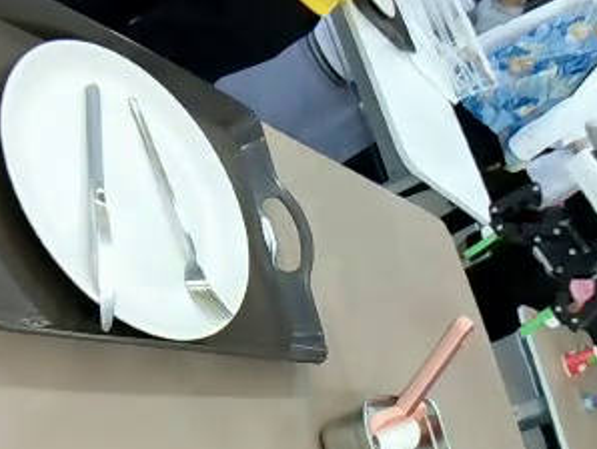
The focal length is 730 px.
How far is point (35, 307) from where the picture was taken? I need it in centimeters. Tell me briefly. The distance from the camera to point (35, 307) is 43.4 centimeters.
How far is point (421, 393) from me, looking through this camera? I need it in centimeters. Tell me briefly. Point (421, 393) appears at a camera distance of 67.1 centimeters.
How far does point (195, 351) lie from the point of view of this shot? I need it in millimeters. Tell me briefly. Point (195, 351) sits 552 millimeters from the camera.
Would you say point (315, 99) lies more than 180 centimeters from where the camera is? Yes
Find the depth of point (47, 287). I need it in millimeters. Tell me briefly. Point (47, 287) lies at roughly 450 millimeters from the camera.
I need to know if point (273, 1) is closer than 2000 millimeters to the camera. Yes
